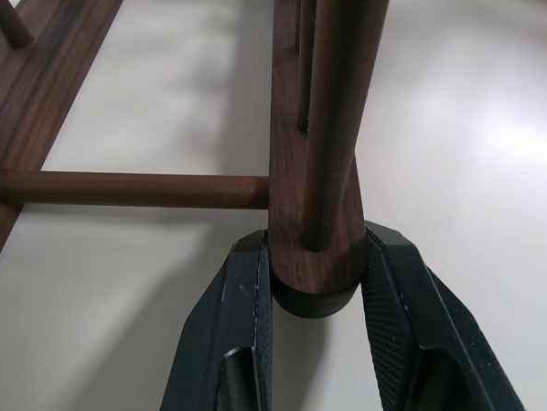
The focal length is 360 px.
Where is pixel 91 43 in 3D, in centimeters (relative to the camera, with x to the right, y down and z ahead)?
(-8.2, -7.4, 16.3)

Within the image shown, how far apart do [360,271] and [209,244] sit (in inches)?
2.13

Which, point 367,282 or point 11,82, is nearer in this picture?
point 367,282

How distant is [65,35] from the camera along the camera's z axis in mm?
158

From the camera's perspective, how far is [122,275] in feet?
0.368

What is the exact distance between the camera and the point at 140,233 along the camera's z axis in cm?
12.0

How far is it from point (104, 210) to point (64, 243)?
0.053ft

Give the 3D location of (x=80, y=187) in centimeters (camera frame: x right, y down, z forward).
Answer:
(-5.9, -0.6, 11.1)

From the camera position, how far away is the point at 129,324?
104mm

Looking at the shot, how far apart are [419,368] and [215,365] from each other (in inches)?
1.35

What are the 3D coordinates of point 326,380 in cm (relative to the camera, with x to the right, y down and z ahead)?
(1.4, 4.7, 9.6)

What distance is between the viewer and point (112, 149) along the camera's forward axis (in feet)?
0.456

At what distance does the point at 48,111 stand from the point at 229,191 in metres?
0.087

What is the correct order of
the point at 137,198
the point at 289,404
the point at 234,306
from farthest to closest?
the point at 137,198, the point at 289,404, the point at 234,306

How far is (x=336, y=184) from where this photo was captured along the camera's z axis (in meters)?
0.069

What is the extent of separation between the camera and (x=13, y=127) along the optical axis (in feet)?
0.422

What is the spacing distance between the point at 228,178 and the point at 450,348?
73mm

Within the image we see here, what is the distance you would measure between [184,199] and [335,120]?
0.064 m

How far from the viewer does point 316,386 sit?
3.75 inches

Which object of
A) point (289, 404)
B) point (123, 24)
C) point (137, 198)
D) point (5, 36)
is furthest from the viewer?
point (123, 24)

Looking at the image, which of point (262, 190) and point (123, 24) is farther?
point (123, 24)

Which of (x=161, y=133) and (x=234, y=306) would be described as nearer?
(x=234, y=306)

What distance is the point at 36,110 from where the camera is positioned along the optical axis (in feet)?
0.449
